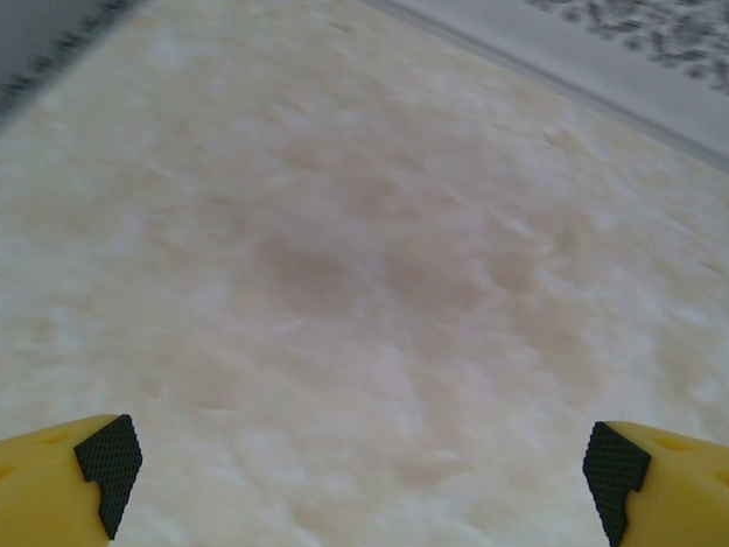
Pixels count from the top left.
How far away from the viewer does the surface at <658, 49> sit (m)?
0.399

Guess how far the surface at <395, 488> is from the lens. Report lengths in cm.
25.1

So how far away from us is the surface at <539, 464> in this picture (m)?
0.272

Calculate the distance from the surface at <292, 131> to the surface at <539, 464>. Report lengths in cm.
28.0

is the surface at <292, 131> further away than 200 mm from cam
yes

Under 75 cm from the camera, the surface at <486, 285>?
yes

